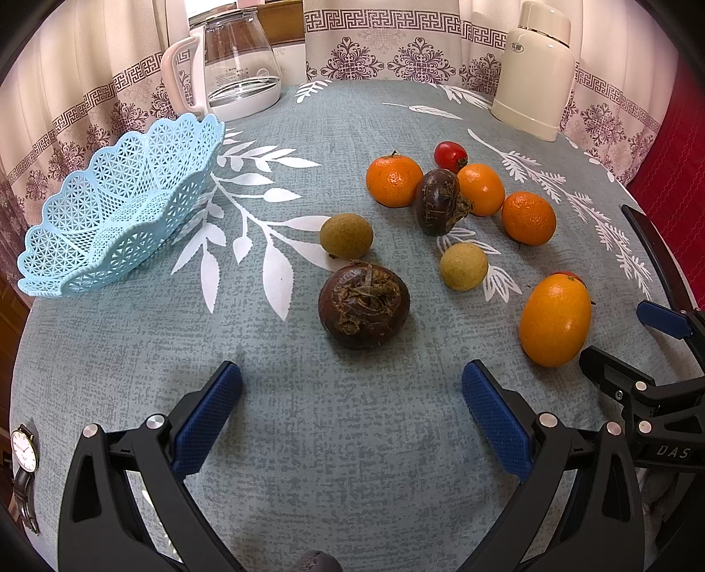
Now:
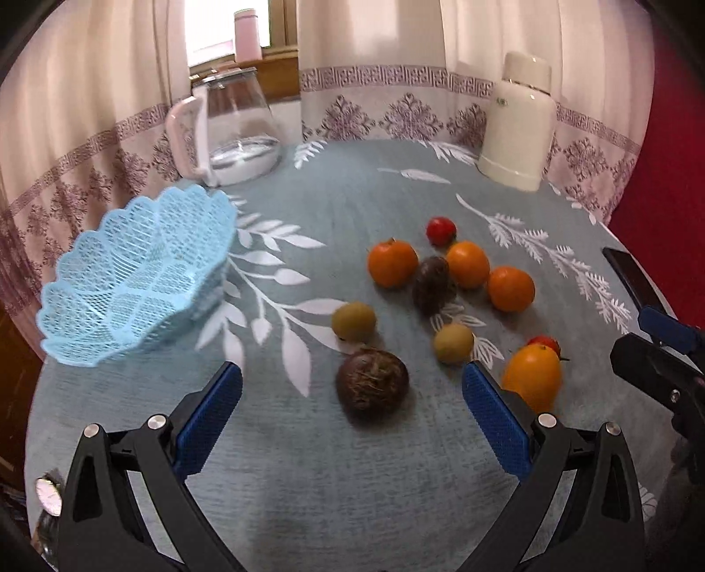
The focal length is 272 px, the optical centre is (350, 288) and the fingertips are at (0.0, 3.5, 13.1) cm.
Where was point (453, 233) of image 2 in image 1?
[463, 161]
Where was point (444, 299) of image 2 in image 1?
[453, 219]
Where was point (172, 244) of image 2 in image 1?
[160, 175]
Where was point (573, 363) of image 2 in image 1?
[596, 312]
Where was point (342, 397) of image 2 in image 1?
[326, 319]
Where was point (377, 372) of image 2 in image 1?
[370, 287]
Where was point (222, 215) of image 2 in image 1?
[210, 137]
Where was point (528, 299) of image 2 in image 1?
[548, 232]
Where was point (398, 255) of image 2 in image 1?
[401, 169]
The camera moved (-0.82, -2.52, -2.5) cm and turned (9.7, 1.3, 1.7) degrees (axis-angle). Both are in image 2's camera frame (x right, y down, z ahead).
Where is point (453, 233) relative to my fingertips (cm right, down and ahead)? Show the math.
Match in image 1: (463, 161)
Lens distortion: too large to triangulate
Depth ≈ 23.9 cm
Right of the camera ≈ 9.7 cm
Down from the camera ≈ -5.1 cm
Offset = (right, down, depth) - fingertips = (9.7, -5.1, 23.9) - (0.0, 3.5, 13.1) = (9.7, -8.6, 10.8) cm
Would the fingertips close on that exact spot? no
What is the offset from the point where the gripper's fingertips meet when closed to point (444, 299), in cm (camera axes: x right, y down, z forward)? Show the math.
Match in image 1: (453, 219)
Lens distortion: too large to triangulate
Depth ≈ 17.8 cm
Right of the camera ≈ 6.4 cm
Down from the camera ≈ 0.8 cm
Offset = (right, down, depth) - fingertips = (6.4, 0.8, 17.8) - (0.0, 3.5, 13.1) = (6.4, -2.7, 4.7) cm
Would the fingertips close on that exact spot? no
